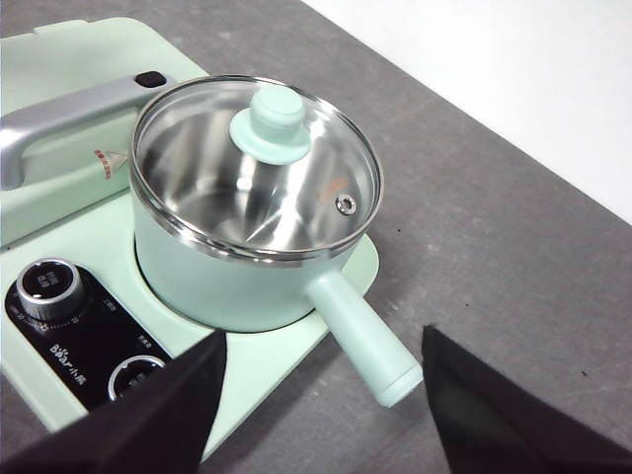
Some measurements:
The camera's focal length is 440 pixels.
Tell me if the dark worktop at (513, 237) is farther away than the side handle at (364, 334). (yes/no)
Yes.

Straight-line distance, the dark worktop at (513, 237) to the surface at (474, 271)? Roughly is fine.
My estimate is 9 centimetres.

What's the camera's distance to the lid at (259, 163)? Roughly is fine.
Roughly 26 centimetres.

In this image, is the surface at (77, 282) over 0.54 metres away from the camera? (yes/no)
No.

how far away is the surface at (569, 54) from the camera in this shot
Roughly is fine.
I'd say 57 centimetres.

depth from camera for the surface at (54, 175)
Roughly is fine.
About 29 centimetres from the camera.

